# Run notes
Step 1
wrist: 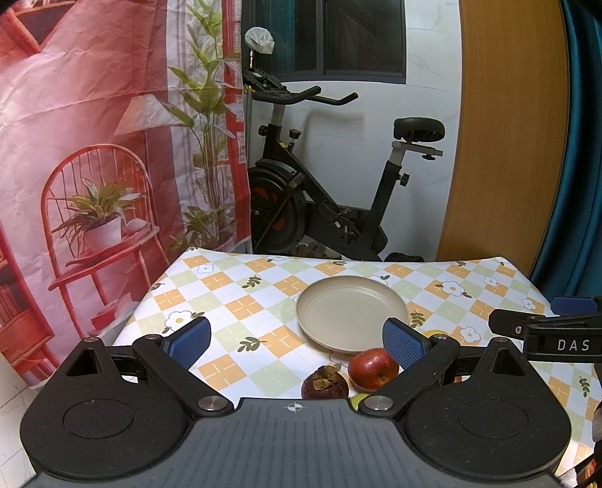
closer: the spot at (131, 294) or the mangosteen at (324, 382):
the mangosteen at (324, 382)
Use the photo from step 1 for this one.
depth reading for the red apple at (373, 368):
12.7 inches
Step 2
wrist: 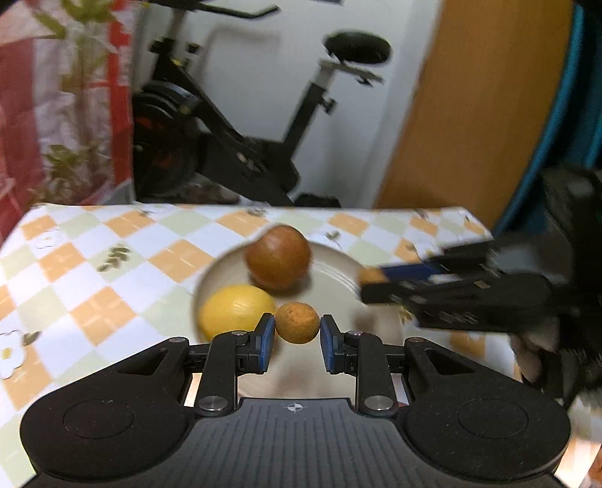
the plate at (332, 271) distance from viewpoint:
12.3 inches
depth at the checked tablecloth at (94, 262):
10.2 inches
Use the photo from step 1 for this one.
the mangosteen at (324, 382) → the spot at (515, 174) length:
26.5 inches
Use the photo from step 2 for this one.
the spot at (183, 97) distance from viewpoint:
31.9 inches
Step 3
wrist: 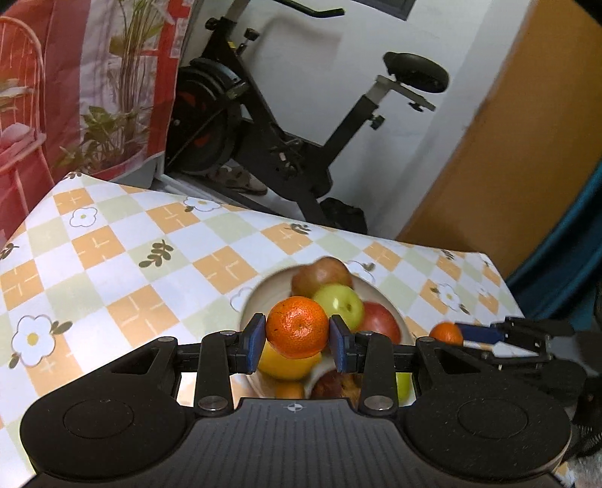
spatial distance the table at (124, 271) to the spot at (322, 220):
33.9 inches
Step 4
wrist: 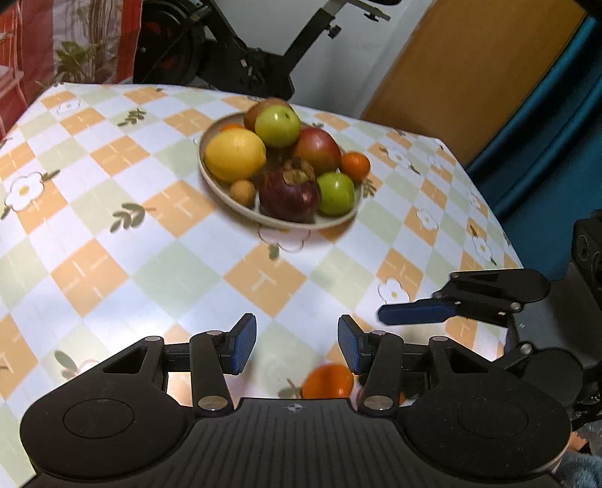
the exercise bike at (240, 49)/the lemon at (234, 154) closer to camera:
the lemon
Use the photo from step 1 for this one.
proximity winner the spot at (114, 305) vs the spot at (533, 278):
the spot at (533, 278)
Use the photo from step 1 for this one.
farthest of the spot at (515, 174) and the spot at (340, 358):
the spot at (515, 174)
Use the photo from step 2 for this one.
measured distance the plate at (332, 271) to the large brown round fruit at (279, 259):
3.3 inches
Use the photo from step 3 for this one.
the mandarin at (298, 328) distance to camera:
5.7 inches
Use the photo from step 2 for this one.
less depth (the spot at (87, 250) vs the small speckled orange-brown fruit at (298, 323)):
the small speckled orange-brown fruit at (298, 323)
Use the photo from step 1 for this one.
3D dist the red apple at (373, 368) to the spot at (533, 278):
25.8 inches
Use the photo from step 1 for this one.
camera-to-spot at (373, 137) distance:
49.2 inches
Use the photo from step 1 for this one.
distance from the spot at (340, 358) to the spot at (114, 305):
31.9 inches
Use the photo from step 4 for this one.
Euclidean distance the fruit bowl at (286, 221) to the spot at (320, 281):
2.5 inches
